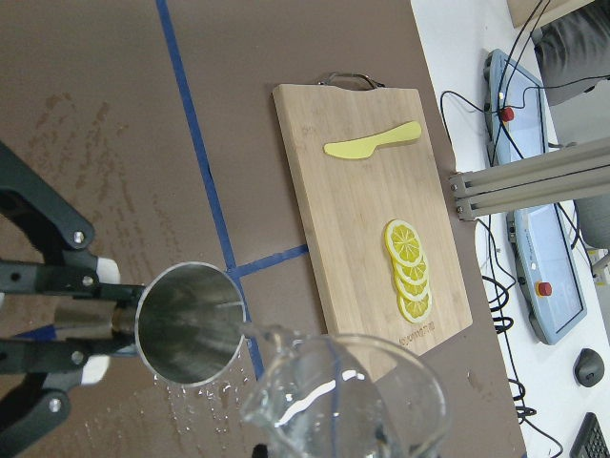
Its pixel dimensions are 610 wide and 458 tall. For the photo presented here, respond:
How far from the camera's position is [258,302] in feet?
1.37

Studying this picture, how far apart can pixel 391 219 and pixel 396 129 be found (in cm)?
11.6

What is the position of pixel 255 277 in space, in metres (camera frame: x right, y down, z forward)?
(-0.048, 0.047, 0.421)

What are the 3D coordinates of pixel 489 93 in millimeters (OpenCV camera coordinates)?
(391, -285, 941)

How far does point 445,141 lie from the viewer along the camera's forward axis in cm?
64.2

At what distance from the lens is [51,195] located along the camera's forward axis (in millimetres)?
174

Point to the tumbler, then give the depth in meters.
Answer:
(347, 402), 0.212 meters

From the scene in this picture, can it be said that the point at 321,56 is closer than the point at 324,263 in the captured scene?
No

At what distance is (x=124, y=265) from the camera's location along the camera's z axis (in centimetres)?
34.8

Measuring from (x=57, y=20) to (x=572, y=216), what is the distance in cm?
119.3

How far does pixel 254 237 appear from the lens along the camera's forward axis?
0.43m

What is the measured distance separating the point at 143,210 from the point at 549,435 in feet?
3.13

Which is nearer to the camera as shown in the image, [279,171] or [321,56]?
[279,171]

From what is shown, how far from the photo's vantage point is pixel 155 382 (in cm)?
35.0

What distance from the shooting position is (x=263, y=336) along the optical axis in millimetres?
416

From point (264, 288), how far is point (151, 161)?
15.5 centimetres

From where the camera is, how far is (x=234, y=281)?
40.7cm

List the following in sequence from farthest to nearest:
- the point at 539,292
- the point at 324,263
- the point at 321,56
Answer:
the point at 539,292 > the point at 321,56 > the point at 324,263
